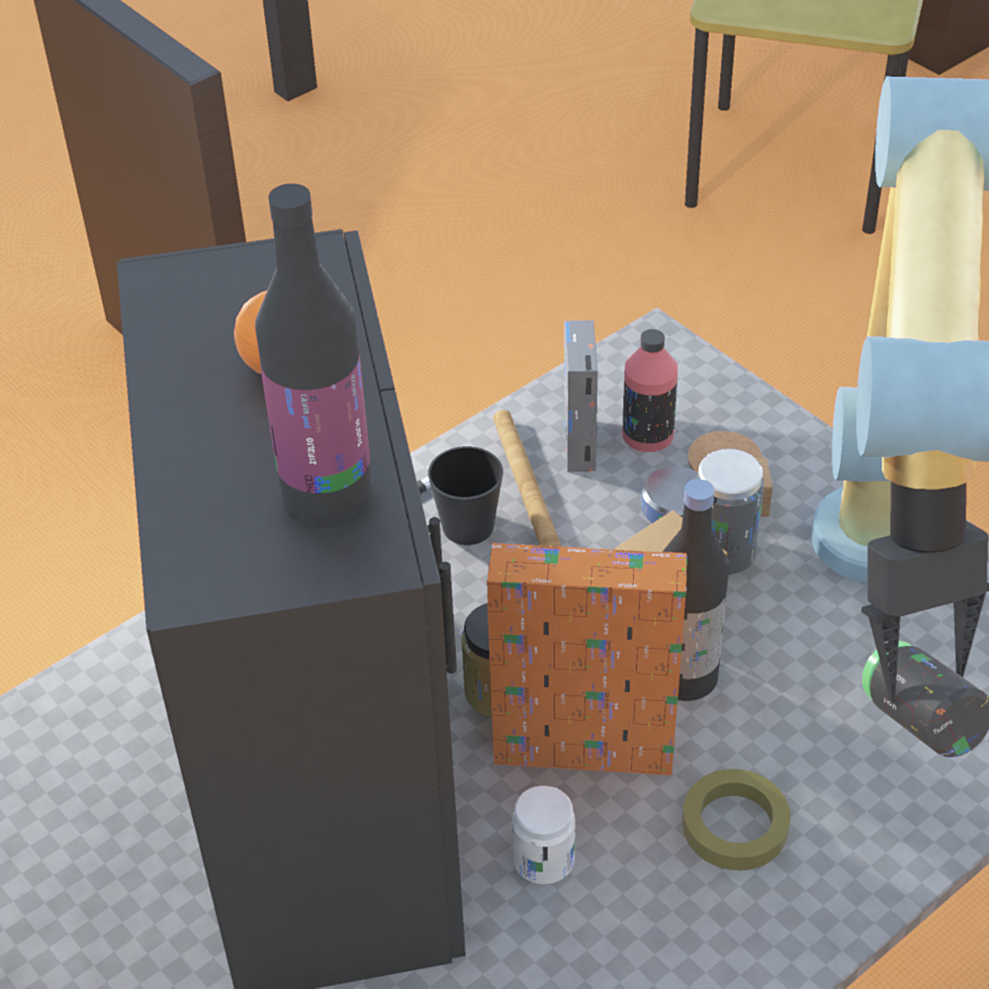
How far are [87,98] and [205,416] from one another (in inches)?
71.16

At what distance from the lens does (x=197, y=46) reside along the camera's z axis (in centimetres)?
442.7

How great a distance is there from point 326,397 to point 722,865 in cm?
78.3

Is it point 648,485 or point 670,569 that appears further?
point 648,485

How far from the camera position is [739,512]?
2.11 meters

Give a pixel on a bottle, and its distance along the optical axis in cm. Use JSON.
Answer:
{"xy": [312, 376], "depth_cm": 136.8}

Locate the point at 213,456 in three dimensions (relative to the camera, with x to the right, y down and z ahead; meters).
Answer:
(-0.238, -0.032, 1.546)

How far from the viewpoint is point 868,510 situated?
7.004ft

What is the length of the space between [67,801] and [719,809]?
2.311 feet

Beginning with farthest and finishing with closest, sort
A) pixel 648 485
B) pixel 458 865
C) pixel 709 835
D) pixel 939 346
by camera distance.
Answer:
pixel 648 485 → pixel 709 835 → pixel 458 865 → pixel 939 346

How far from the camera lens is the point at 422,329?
144.24 inches

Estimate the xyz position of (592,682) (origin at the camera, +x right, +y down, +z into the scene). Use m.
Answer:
(0.102, 0.195, 1.890)

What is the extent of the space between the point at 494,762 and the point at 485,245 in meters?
2.02

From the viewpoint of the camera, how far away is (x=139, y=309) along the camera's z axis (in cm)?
168.6

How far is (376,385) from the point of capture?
1.60 m

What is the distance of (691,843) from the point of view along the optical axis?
191.9 centimetres

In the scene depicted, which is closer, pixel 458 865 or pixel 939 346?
pixel 939 346

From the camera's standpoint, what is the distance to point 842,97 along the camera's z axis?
420.8 cm
